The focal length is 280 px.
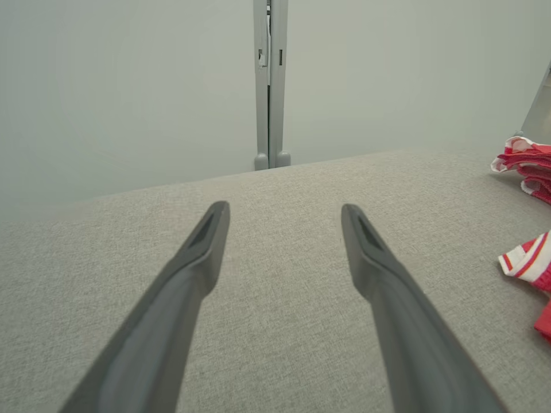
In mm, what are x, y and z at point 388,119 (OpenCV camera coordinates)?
(350, -272, 852)

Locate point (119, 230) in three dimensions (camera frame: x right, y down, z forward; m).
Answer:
(-0.162, 0.025, 0.289)

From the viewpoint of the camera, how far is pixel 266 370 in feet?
0.587

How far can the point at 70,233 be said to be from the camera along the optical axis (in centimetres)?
28.7

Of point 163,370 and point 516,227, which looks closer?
point 163,370

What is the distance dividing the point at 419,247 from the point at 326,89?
58.6 cm

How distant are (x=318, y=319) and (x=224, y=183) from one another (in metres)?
0.236

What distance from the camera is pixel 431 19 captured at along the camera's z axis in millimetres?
720

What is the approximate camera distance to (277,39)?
25.07 inches

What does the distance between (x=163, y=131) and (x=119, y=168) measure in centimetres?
14.2

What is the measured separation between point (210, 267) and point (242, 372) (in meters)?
0.130

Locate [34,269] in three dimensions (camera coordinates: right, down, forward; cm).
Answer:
(-21.6, 5.7, 24.4)

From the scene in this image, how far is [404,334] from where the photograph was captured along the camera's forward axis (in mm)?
63

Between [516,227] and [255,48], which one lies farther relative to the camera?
[255,48]

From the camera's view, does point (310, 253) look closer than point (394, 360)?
No

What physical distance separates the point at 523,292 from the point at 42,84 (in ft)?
2.628

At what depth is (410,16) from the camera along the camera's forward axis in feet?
2.291

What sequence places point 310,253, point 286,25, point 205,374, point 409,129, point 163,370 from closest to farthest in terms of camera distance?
point 163,370 < point 205,374 < point 310,253 < point 286,25 < point 409,129

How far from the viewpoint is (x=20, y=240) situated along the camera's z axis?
0.912ft

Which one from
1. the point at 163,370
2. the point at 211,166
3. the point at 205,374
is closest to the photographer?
the point at 163,370

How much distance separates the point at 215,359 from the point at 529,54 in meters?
1.306

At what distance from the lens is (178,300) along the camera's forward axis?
0.068 m

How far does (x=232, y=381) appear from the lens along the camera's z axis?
0.173m
